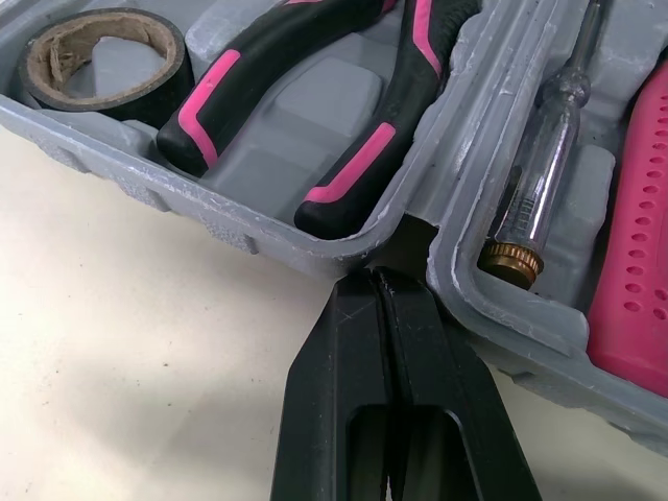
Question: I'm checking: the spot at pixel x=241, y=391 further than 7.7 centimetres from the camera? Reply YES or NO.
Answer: YES

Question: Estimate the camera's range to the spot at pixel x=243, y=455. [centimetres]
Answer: Roughly 9.4 centimetres

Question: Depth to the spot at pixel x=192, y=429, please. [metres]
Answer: Roughly 0.096 metres

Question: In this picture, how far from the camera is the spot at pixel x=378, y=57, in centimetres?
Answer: Roughly 12.6 centimetres

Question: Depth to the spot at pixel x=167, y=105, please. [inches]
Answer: Roughly 4.4 inches

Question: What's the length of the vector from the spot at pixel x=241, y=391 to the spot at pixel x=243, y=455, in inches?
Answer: Roughly 0.6 inches

